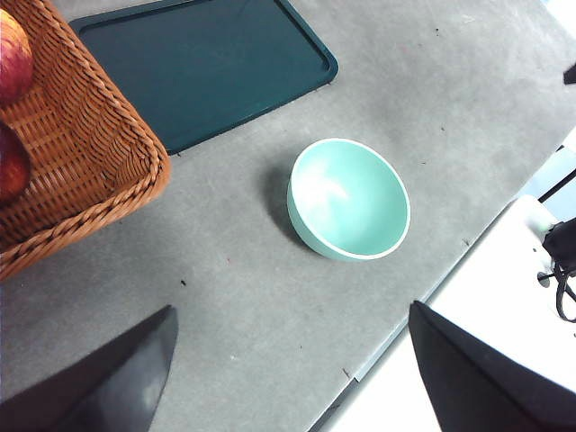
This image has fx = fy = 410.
> Tell me the along-axis distance from the gripper's tips to the wicker basket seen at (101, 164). [inches] Format: JSON
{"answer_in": 8.8}
> Estimate the vertical offset, in the gripper frame, from the end-effector axis to the red apple seen at (14, 47). [inches] Format: JSON Use signs: + is up.
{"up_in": 3.2}
> What's the sideways correction so the jaws line up with the wicker basket (inches)? Format: JSON Count right as positive.
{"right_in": -6.3}
> How far must I push the gripper forward so the fingertips line up with the red apple seen at (14, 47) (inches)? Format: JSON
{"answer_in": 8.2}
> What is the lateral distance, with direction, from the gripper tips to the red apple seen at (14, 47) (inches)? Format: JSON Count right as positive.
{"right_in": -7.9}
